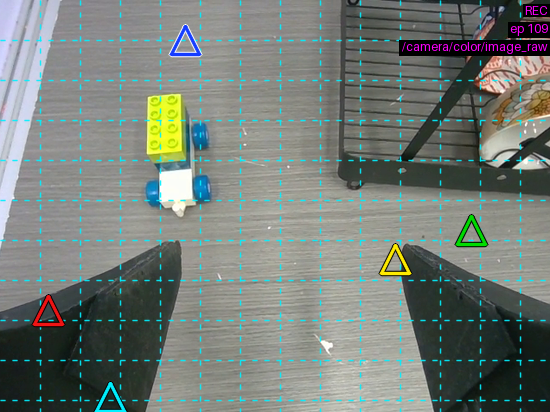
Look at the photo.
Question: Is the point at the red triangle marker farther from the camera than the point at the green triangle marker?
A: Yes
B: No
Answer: B

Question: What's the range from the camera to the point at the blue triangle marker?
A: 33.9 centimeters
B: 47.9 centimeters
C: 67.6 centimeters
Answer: B

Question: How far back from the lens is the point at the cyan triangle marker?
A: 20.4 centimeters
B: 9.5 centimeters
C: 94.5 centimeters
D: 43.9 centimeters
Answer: B

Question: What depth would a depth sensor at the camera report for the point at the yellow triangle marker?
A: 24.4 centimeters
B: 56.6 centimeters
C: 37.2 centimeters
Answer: C

